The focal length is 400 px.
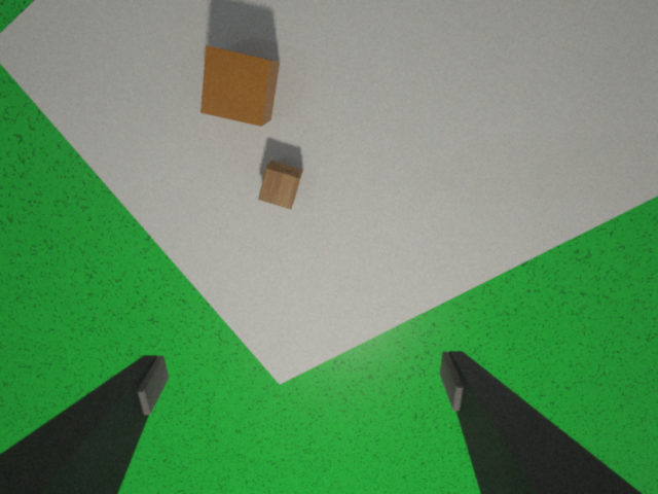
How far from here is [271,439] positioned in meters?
0.467

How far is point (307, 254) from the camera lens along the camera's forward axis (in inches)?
14.51

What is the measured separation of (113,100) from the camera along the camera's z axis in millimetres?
319

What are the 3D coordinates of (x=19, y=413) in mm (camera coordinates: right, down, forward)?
(-360, 193, 461)

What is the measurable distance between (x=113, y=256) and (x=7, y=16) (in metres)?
0.202

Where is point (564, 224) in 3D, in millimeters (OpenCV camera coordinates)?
(208, -19, 350)

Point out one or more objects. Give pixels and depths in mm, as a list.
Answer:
- cube (280,184): 314 mm
- block (239,86): 272 mm

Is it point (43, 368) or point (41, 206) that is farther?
point (43, 368)

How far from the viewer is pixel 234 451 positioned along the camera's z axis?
0.476 metres

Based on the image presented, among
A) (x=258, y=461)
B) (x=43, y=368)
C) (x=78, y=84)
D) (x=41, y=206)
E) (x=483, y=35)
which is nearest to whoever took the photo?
(x=483, y=35)

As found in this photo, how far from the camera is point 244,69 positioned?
0.877ft

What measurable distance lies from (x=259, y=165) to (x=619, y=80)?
0.288 meters

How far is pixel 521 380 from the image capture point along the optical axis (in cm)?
42.1

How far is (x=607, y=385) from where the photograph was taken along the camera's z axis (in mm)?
421

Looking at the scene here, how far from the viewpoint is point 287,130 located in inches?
12.78

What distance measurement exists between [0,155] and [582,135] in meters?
0.487

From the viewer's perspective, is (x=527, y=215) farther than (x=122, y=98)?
Yes

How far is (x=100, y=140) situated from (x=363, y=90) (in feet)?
0.728
